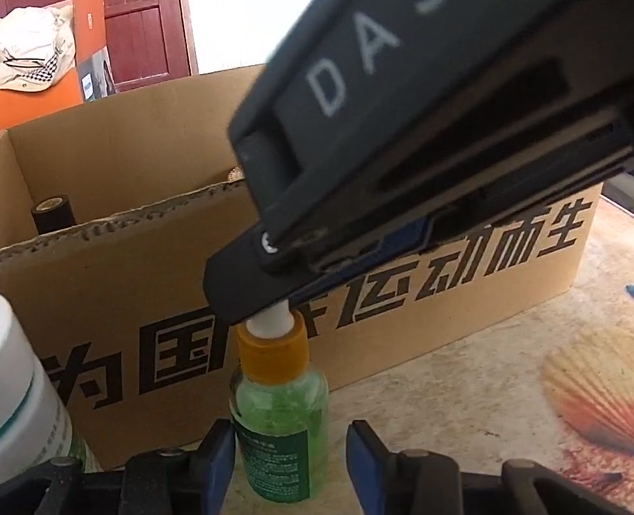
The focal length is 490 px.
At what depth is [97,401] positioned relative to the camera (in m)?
0.16

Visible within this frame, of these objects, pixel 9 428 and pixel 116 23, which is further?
pixel 116 23

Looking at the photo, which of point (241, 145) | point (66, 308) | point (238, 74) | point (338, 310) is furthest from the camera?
point (238, 74)

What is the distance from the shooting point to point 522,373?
0.23 metres

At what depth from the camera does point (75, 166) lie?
315mm

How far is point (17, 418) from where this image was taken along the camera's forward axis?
0.10m

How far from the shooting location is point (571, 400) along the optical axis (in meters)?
0.21

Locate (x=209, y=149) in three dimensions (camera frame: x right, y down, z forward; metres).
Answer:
(-0.080, -0.083, 0.358)

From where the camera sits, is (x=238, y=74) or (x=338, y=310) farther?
(x=238, y=74)

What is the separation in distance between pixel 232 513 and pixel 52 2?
7.027 ft

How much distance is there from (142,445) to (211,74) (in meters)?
0.26

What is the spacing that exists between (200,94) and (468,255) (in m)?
0.23

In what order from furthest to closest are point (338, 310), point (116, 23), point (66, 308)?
point (116, 23) > point (338, 310) > point (66, 308)

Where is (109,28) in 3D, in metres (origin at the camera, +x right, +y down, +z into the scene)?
(-0.846, -0.991, 1.755)

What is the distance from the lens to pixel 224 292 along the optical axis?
105 millimetres

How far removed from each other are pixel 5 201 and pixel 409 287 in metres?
0.22

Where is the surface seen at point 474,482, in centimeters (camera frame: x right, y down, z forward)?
(3.5, 4.7, 9.2)

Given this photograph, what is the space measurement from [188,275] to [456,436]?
13.2 centimetres

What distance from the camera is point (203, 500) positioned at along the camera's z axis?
0.302 ft

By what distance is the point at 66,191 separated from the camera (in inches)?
12.53

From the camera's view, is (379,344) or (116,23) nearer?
(379,344)

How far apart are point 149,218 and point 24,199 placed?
204 millimetres

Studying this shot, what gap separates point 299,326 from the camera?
0.439ft
